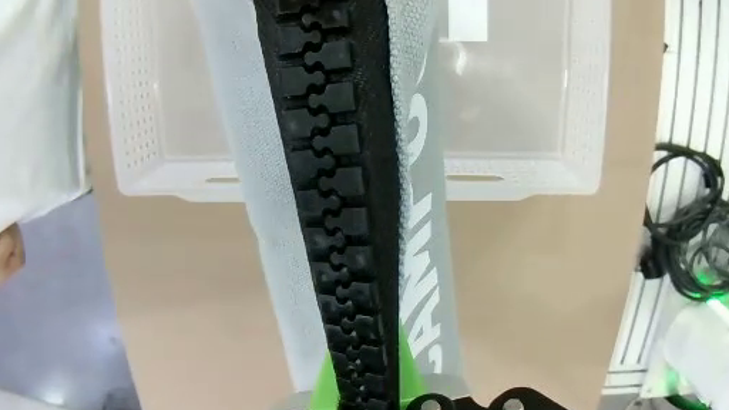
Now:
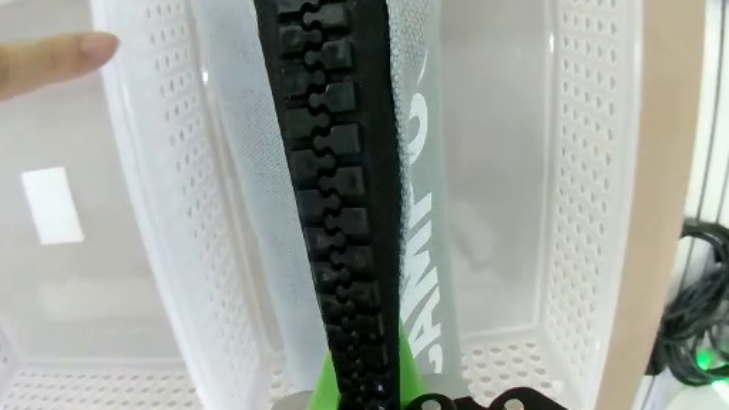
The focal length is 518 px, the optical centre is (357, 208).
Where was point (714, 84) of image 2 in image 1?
[695, 39]
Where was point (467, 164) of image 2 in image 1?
[517, 28]
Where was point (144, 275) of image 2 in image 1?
hidden
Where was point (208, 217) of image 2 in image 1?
hidden
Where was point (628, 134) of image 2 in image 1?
out of view
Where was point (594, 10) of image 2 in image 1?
out of view
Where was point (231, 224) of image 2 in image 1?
hidden
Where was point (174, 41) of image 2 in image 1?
out of view
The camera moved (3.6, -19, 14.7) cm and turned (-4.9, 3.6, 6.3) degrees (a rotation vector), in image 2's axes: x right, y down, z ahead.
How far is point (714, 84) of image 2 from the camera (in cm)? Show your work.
In image 1: (695, 39)
Lens distortion: too large to triangulate
Estimated depth ≈ 39.2 cm
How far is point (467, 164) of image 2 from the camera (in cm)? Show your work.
In image 1: (517, 28)
Lens distortion: too large to triangulate
Estimated depth ≈ 28.2 cm
